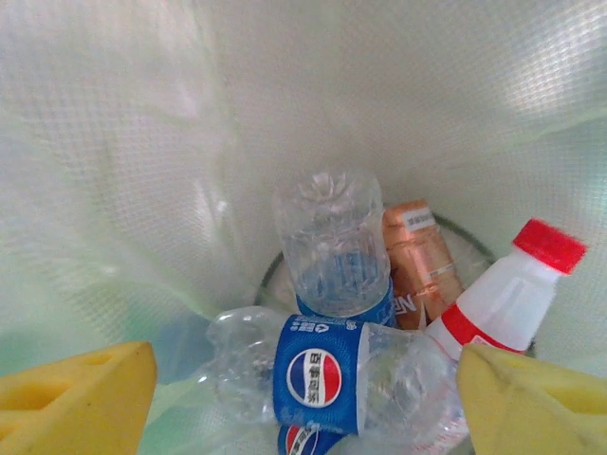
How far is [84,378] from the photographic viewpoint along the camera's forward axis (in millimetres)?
71

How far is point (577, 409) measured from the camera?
0.235 ft

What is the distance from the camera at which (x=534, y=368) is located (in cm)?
7.7

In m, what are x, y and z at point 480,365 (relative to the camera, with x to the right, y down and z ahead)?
(0.040, 0.031, 0.083)

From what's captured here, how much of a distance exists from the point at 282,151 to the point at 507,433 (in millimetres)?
312

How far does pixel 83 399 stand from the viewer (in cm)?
6.6

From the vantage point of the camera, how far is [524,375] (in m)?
0.073

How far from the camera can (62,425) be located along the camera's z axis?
6.0 centimetres

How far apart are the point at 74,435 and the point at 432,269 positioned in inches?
8.99

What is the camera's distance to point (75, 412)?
6.4cm

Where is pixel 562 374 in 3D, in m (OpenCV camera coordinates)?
(0.053, 0.030, 0.075)

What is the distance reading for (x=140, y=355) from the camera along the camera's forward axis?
0.088m

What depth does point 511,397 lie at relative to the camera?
0.072 m

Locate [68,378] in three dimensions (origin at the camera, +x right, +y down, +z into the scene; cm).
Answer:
(-4.5, 2.9, 7.2)
